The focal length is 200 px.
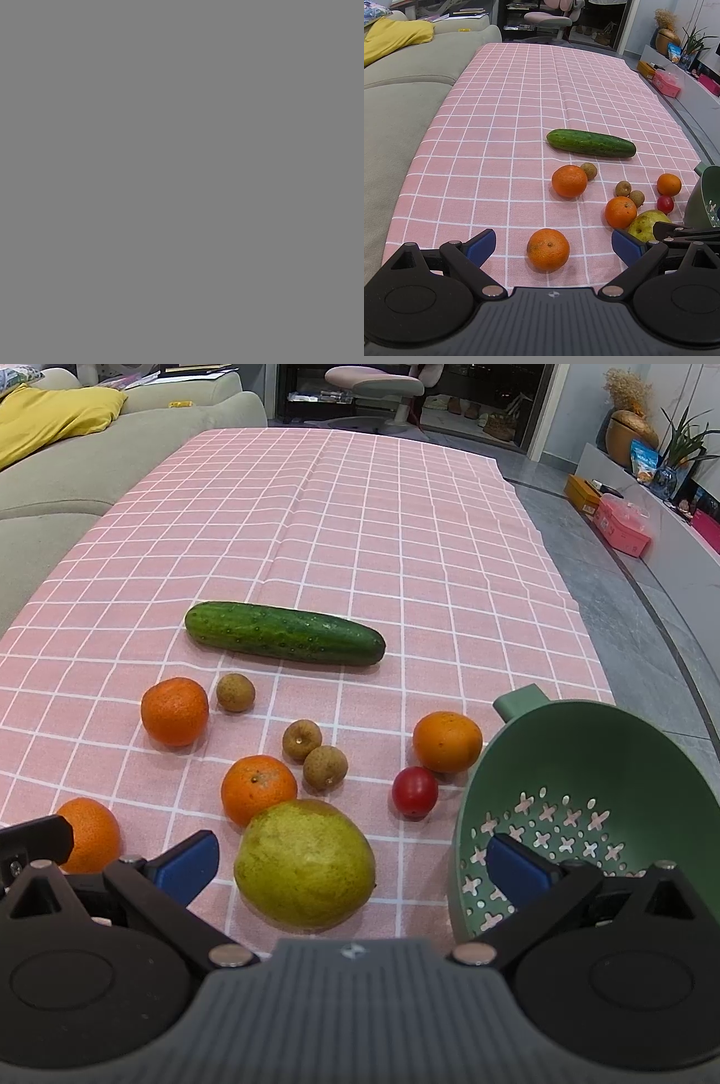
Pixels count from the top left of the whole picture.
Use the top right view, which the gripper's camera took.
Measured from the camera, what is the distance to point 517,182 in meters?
0.293

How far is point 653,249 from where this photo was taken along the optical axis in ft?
0.274

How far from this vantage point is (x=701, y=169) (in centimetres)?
24.2

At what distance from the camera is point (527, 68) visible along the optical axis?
0.558 m

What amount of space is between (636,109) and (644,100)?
0.089 m

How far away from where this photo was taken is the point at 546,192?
11.28 inches

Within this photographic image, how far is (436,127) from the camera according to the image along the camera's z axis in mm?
353

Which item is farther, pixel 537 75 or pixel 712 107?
pixel 712 107

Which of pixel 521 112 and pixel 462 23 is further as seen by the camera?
pixel 462 23

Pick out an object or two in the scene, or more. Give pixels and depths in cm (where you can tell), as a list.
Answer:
- grey sofa (374, 115)
- orange (548, 249): 20.0 cm
- pink checked tablecloth (503, 115): 39.1 cm
- yellow cushion (394, 35)

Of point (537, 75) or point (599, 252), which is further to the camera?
point (537, 75)

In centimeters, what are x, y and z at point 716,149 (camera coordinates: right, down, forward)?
(139.3, -24.2, 119.3)

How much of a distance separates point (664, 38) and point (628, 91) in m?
2.006

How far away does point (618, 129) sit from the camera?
0.407m

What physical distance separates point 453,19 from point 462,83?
3.167 ft

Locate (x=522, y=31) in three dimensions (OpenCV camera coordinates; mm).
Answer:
(-257, -1756, 1998)

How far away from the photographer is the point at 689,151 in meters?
0.405

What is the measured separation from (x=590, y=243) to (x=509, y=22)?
2.789m
